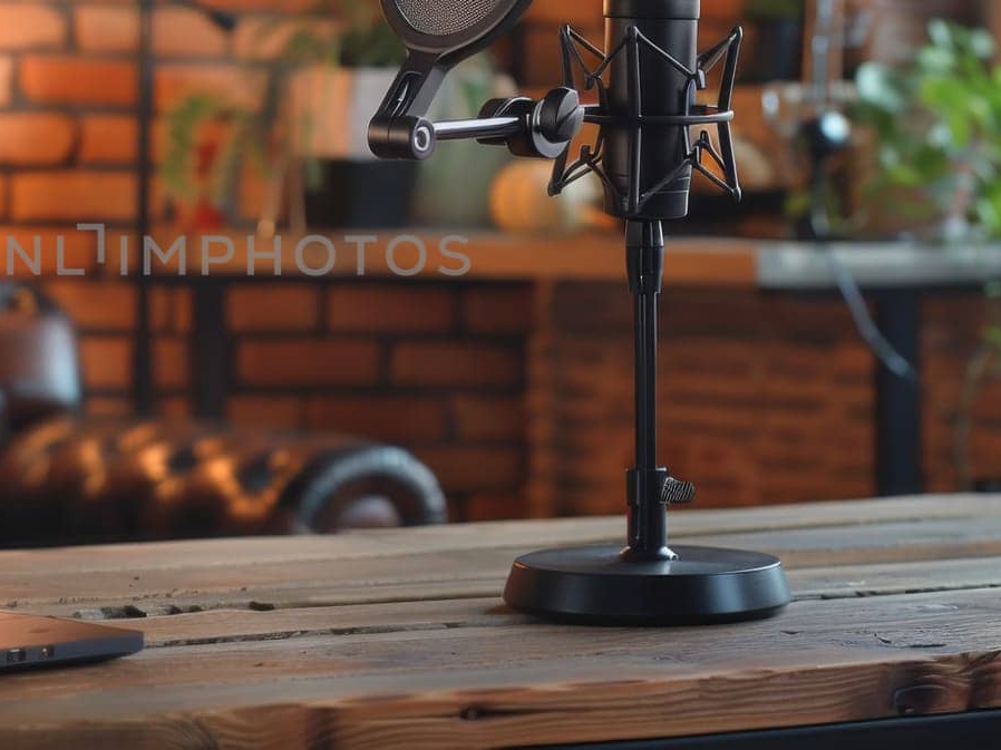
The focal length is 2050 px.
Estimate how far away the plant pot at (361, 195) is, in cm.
282.2
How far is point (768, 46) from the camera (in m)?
2.791
